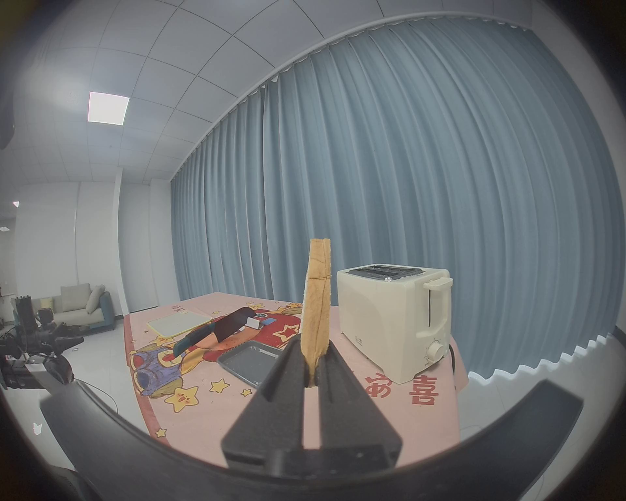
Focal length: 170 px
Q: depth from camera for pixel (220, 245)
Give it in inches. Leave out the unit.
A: 73.1
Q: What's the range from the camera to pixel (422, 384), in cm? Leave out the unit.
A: 18.7
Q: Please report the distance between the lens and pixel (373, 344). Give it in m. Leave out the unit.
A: 0.260
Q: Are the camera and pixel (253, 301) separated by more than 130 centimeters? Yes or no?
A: No.
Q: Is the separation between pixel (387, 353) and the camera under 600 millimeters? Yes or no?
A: Yes.
